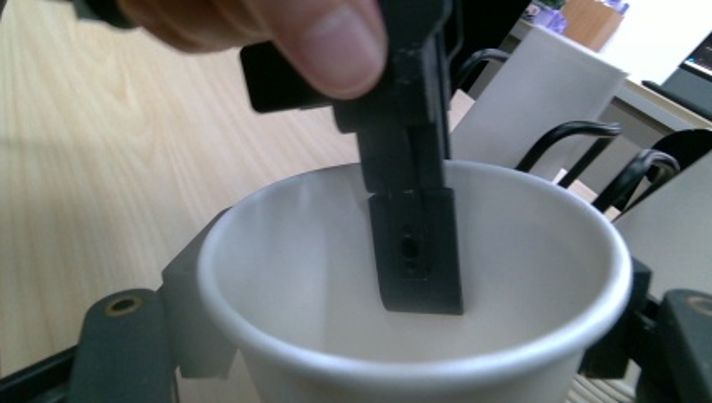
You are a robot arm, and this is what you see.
Estimate the camera's range to the cup near x=321, y=252. Report lengths in millimetres. Answer: 97 mm
Is it the spot at x=684, y=20 or the spot at x=118, y=205 that's closer to the camera? Answer: the spot at x=118, y=205
Does the camera see the spot at x=521, y=91 at a greater distance than the spot at x=395, y=286? Answer: yes
What is the depth value of the spot at x=267, y=234? Report lengths in millimetres. Answer: 88 mm
Say whether the spot at x=580, y=84 is located less than 100 mm from the camera that shot this. Answer: no
